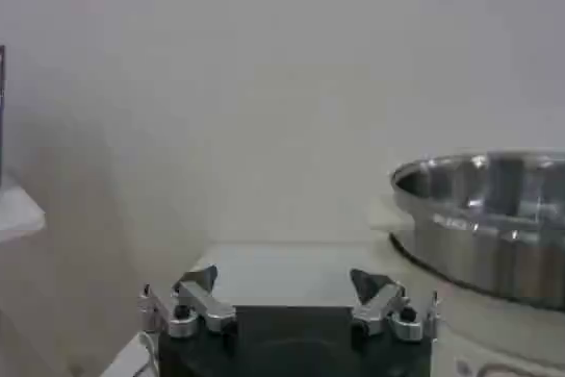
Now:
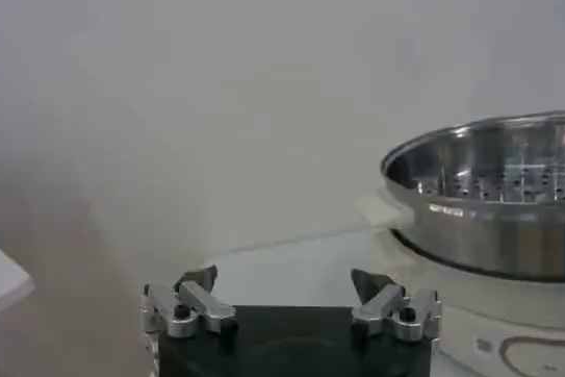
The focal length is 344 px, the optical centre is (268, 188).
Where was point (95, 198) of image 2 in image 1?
[119, 167]
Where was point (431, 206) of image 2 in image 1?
[435, 216]
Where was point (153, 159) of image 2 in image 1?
[180, 140]
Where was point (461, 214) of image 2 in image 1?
[464, 226]
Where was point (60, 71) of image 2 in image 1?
[113, 42]
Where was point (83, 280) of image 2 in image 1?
[92, 244]
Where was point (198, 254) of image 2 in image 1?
[204, 240]
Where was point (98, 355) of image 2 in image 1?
[90, 321]
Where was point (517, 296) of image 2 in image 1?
[507, 320]
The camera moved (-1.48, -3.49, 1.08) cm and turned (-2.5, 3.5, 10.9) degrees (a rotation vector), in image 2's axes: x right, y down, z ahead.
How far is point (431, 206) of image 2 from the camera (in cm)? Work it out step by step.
Match in image 1: (435, 216)
Lens distortion: small
Without the rotation = (435, 216) rotated by (2.5, -3.5, -10.9) degrees = (411, 171)
Shift in y = 171 - 206 = -35 px
Pixels from centre = 171 - 188 = -17 px
Depth = (focal length * move down - pixels from centre * move ahead) / shift = (344 * (-3.49) - (-17) * 1.08) / (-35) = (-1200.56 - (-18.36)) / (-35) = -1182.2 / (-35) = 33.8 cm
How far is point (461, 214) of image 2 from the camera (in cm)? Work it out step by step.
Match in image 1: (464, 226)
Lens distortion: small
Without the rotation = (464, 226) rotated by (2.5, -3.5, -10.9) degrees = (439, 176)
Shift in y = 176 - 214 = -38 px
Pixels from centre = 176 - 188 = -12 px
Depth = (focal length * move down - pixels from centre * move ahead) / shift = (344 * (-3.49) - (-12) * 1.08) / (-38) = (-1200.56 - (-12.96)) / (-38) = -1187.6 / (-38) = 31.3 cm
